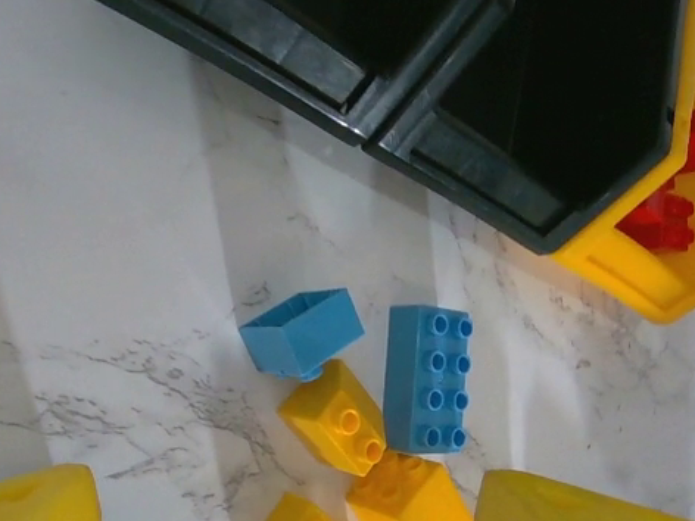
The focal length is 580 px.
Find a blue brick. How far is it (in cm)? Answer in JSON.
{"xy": [426, 353], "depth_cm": 24.4}
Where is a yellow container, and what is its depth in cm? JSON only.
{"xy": [661, 284], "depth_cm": 31.3}
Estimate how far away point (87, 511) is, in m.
0.091
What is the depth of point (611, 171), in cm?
25.6
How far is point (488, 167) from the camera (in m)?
0.238
